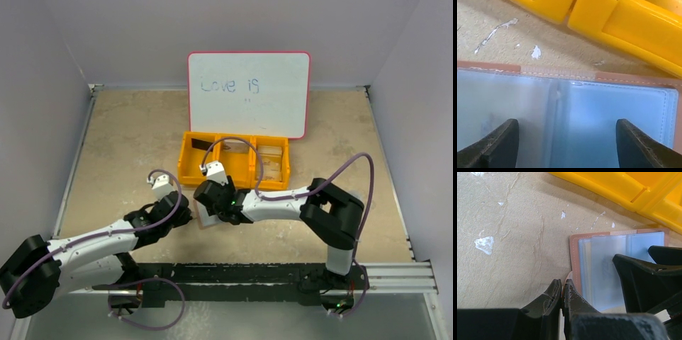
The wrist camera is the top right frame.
pixel 550,155 depth estimate = 0.162 m
pixel 620,25 distance from viewpoint = 0.121 m
farther from lens, pixel 572,25 or the brown card holder at 553,73 = the brown card holder at 553,73
